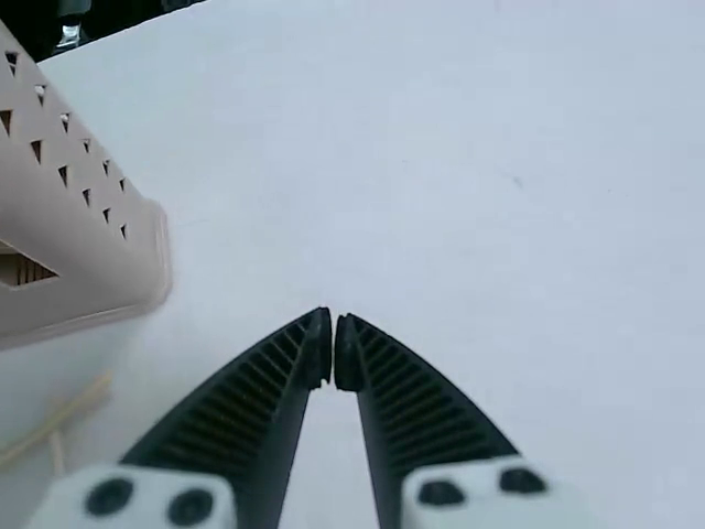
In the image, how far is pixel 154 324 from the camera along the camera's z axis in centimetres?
27.6

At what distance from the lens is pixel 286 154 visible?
1.026ft

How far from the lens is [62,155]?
0.18 m

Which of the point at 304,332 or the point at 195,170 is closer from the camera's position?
the point at 304,332

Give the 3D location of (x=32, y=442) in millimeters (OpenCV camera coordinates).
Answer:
(-161, 95, 257)

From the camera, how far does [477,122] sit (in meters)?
0.31

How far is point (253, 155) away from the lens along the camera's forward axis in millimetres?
315

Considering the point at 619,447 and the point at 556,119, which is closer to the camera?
the point at 619,447

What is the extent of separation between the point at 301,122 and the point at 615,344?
220mm

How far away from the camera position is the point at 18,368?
0.900 feet

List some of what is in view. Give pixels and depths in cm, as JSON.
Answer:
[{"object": "basket", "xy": [67, 241], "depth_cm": 19.6}]

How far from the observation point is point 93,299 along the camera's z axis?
253 mm

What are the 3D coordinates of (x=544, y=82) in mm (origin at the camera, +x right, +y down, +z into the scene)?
(124, -109, 314)

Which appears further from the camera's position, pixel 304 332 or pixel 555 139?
pixel 555 139

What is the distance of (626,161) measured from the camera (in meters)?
0.29

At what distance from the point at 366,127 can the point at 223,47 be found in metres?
0.13

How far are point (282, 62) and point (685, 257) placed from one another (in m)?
0.27

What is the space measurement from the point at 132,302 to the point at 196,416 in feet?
0.65
